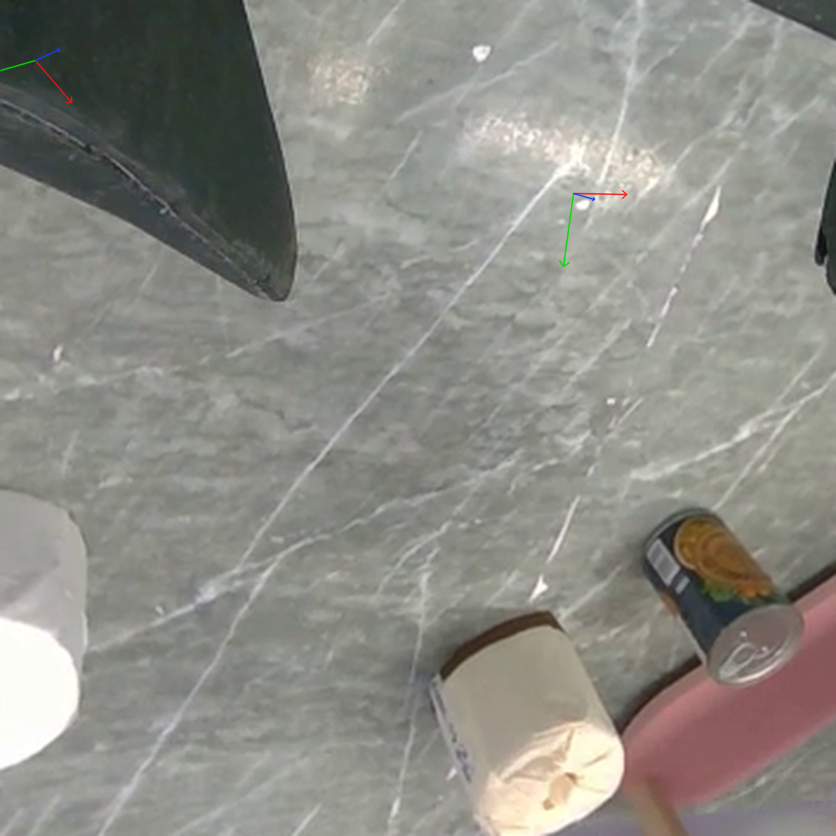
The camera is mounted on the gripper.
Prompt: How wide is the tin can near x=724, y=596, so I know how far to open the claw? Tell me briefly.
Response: Roughly 66 mm.

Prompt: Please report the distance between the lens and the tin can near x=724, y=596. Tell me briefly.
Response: I'd say 627 mm.

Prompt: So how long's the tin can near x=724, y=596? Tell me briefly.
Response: 126 mm, roughly.

